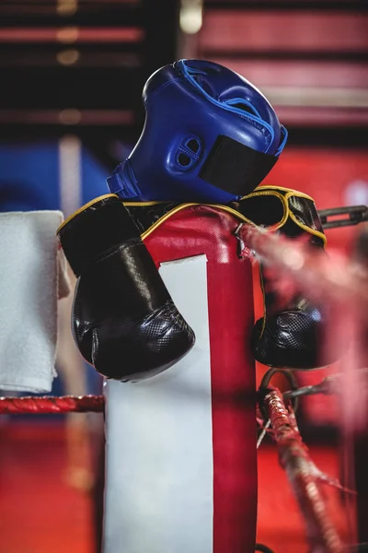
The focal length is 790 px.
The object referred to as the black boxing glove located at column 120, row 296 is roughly 0.9 feet long.
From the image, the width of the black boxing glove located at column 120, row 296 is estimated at 0.5 feet.
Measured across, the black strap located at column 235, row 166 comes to 0.3 feet.
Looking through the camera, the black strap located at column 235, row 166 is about 4.2 feet away.
